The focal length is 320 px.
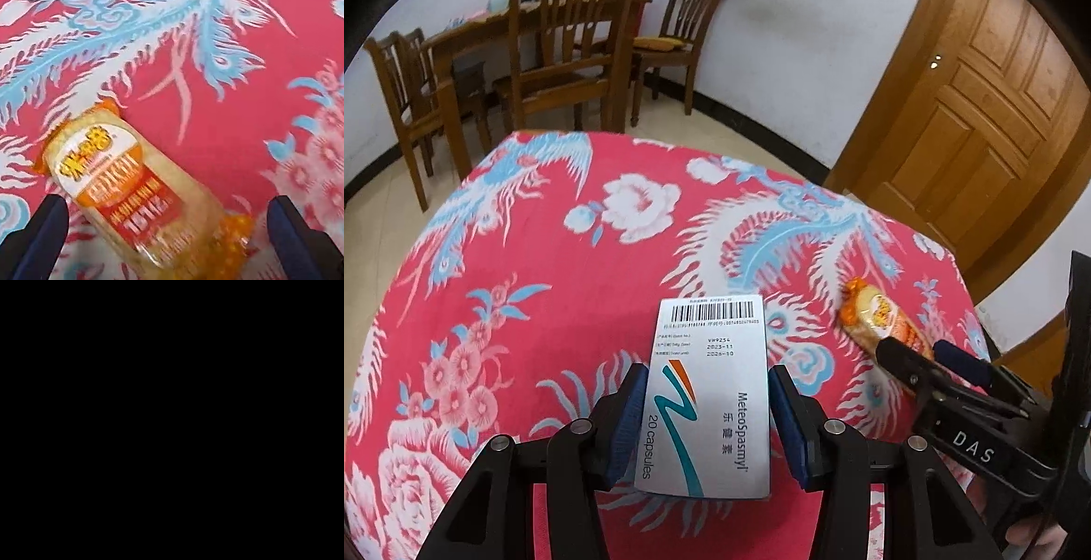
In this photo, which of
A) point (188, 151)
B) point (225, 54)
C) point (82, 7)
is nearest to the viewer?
point (188, 151)

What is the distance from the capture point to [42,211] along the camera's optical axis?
10.2cm

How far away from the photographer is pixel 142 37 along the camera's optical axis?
0.642ft

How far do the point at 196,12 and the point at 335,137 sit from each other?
12.1 centimetres

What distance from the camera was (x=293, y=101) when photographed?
15.9cm

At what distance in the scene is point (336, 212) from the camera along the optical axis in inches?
4.96

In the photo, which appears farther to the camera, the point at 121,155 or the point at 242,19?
the point at 242,19

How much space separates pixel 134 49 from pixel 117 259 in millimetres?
122

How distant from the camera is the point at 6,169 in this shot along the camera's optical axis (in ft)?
0.512

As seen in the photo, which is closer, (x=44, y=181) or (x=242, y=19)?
(x=44, y=181)

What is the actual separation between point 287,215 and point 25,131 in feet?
0.460

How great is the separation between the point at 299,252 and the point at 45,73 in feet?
0.565

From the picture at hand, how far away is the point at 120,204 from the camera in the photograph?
0.117 meters

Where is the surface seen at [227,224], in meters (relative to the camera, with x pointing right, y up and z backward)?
(0.021, -0.032, -0.118)

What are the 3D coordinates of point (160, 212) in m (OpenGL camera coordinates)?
(-0.004, -0.026, -0.115)

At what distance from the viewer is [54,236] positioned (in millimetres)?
102

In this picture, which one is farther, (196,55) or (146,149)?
(196,55)

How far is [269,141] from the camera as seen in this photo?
0.148 meters

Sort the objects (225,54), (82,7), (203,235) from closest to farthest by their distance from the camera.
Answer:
(203,235) < (225,54) < (82,7)

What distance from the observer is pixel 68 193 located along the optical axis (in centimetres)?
12.4

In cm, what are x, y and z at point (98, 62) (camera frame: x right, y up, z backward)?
(-4.5, 4.6, -18.8)

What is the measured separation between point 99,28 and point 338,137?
162 mm
